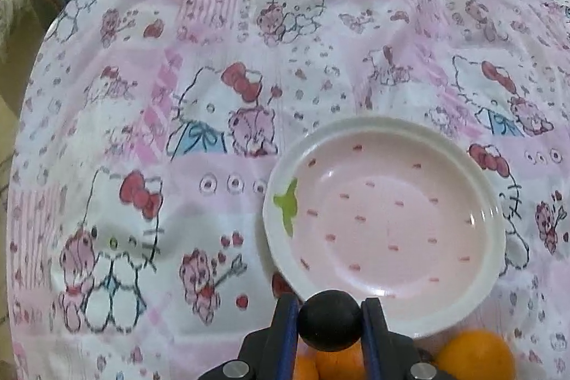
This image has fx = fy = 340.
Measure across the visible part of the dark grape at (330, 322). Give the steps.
Physical size: about 2.2 cm
Edges: (330, 290), (330, 351)
Size in pixels = 351 - 290 = 61 px
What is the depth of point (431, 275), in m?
0.265
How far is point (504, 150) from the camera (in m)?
0.317
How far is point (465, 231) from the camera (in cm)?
28.1
